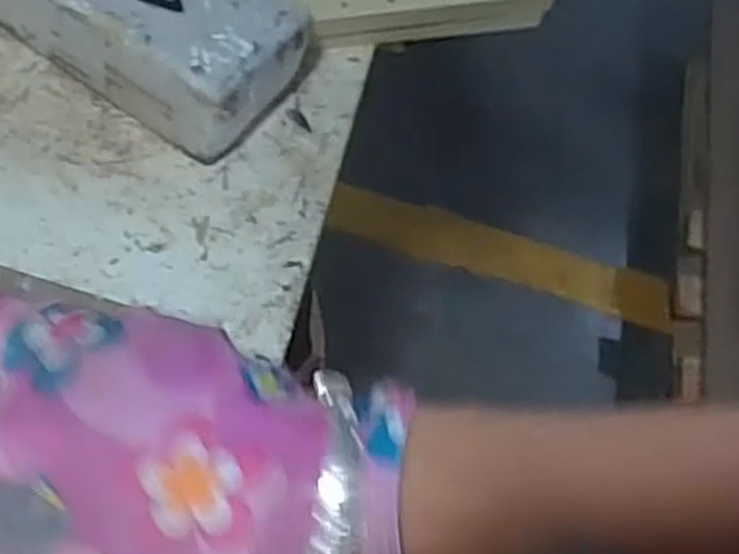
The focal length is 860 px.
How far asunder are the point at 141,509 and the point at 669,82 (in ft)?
6.63

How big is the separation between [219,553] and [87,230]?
0.32 meters

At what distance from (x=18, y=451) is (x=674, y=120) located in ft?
6.52

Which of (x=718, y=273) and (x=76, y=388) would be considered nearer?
(x=76, y=388)

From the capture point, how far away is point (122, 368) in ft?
0.80

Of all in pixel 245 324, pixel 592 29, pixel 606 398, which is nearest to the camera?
pixel 245 324

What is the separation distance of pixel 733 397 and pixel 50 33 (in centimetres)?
146.2

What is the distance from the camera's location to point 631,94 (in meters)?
2.02

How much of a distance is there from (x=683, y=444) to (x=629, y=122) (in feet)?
6.06

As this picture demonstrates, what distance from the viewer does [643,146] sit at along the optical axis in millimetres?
2067

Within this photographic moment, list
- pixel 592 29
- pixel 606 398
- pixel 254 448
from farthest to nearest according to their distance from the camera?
pixel 592 29 → pixel 606 398 → pixel 254 448

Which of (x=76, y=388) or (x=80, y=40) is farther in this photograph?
(x=80, y=40)

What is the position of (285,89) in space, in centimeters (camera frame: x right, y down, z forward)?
(-5.9, -12.2, 57.5)

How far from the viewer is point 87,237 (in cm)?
49.4

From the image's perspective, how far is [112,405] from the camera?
0.23m

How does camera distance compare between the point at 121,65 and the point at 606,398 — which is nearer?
the point at 121,65

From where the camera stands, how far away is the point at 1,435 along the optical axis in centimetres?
22.6

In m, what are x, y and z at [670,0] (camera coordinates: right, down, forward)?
(0.611, -0.595, 2.171)

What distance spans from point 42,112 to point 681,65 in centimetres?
177.4

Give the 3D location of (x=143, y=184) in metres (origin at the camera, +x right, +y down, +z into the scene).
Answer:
(-0.141, -0.059, 0.524)

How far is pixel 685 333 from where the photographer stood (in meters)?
1.73

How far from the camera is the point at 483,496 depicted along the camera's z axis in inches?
8.99

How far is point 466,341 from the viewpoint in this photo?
1.59 m
